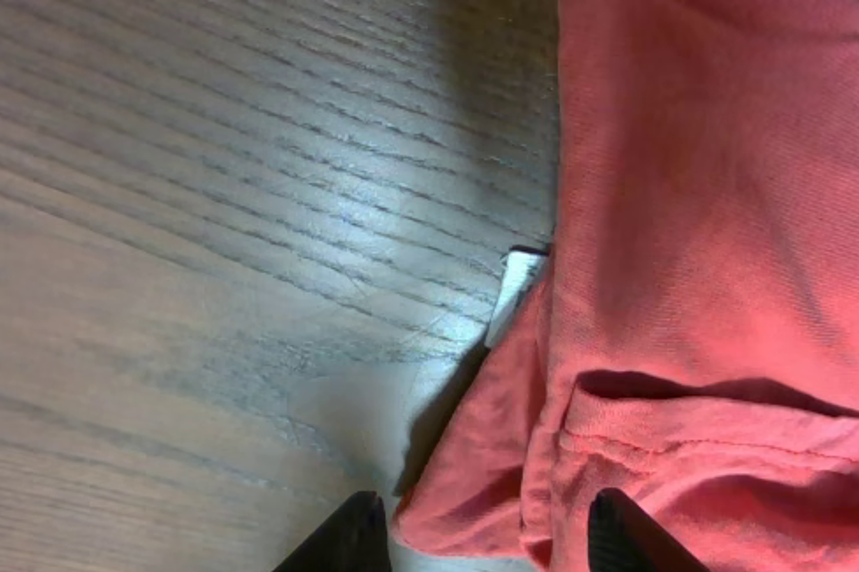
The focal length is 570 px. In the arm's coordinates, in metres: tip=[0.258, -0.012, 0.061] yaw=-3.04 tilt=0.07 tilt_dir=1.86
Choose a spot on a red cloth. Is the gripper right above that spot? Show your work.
Red cloth: pixel (768, 354)
Going straight down, the gripper lands at: (482, 302)
Gap right in the picture ~ 0.072 m
Gap up in the picture ~ -0.002 m
Picture right, in the arm's axes = (cos(yaw), sin(yaw)) = (cos(-3.04), sin(-3.04)) = (-0.995, -0.101)
Picture up, in the arm's axes = (-sin(yaw), cos(yaw)) = (0.101, -0.995)
Move = gap right * picture right + gap up * picture up = 0.072 * (-0.995, -0.101) + (-0.002) * (0.101, -0.995) = (-0.072, -0.005) m
Target = tip + move = (0.258, -0.012) + (-0.072, -0.005) = (0.186, -0.017) m
Distance to move = sqrt((-0.072)**2 + (-0.005)**2) = 0.072 m
Lined up (within 0.02 m)? 0.072 >= 0.02, so no
